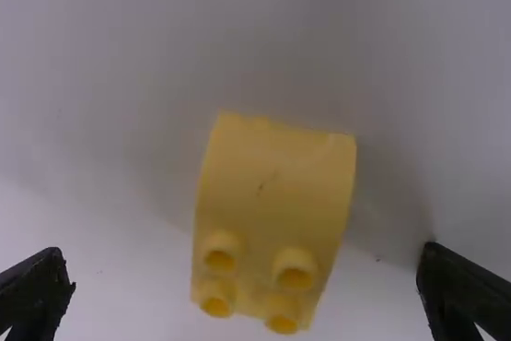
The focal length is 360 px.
Actual length of the yellow brick, please. Answer in centimeters. No need to be exact. Leave out the unit. 5
How much jaw opening does the yellow brick require? Answer in centimeters. No need to be exact. Leave out the unit. 3
If I'm looking through this camera, how far away is the yellow brick? Answer in centimeters. No need to be exact. Leave out the unit. 7
